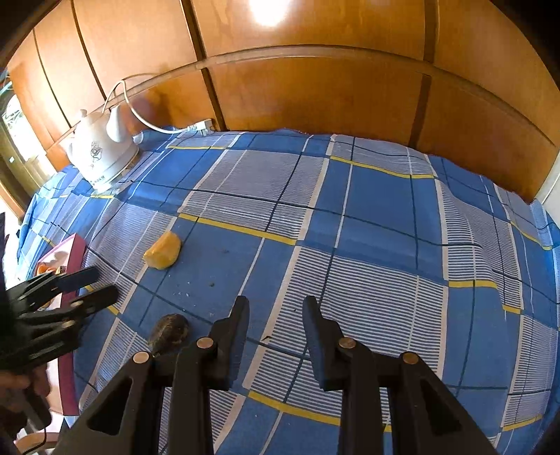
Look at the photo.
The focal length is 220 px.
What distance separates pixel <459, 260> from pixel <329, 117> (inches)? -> 12.1
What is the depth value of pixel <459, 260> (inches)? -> 6.9
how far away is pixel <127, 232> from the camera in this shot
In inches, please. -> 10.6
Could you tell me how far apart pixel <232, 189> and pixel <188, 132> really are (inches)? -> 10.6
